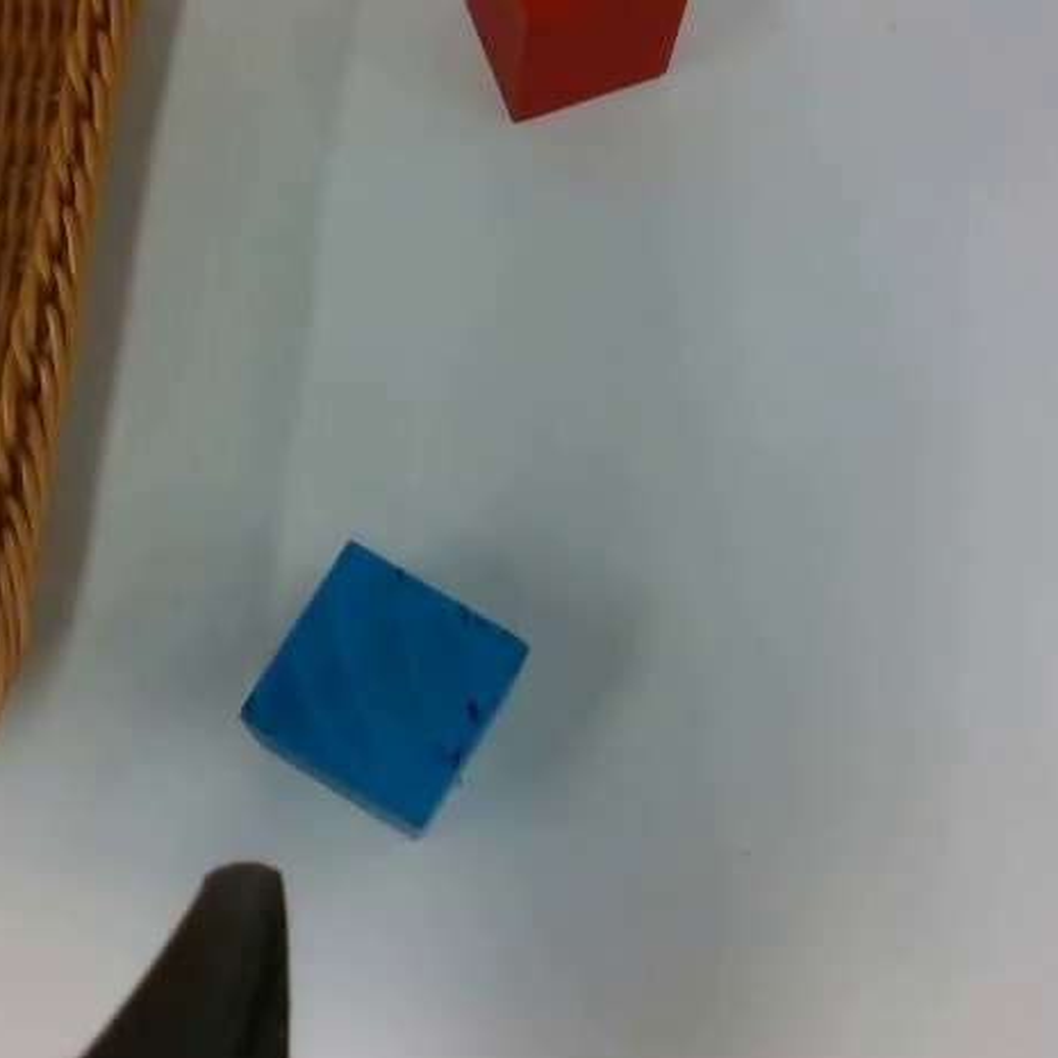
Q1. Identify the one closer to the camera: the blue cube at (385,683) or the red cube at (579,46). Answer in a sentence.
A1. Comparing the blue cube at (385,683) and the red cube at (579,46), the smaller distance from the camera belongs to the blue cube.

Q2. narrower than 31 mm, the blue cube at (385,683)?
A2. no

